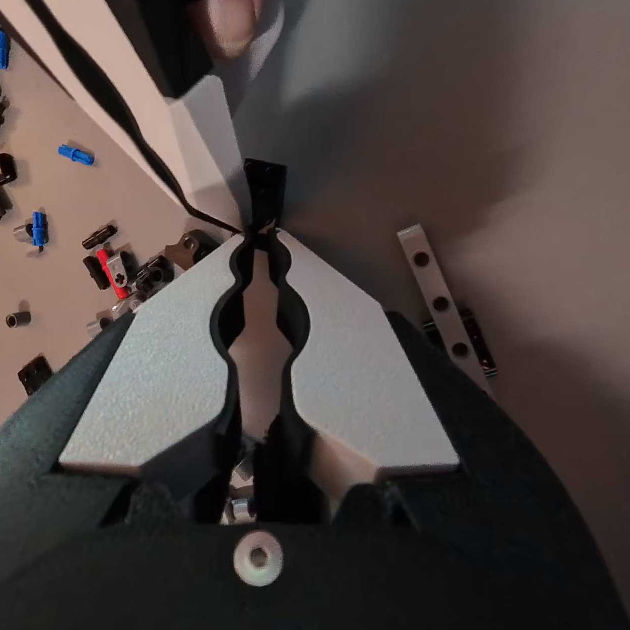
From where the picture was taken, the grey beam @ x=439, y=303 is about 0.146 m away.
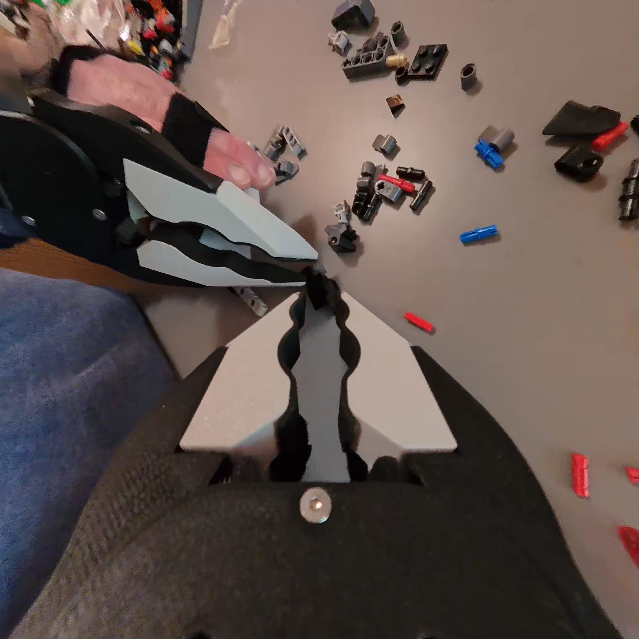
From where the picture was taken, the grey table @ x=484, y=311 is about 0.133 m away.
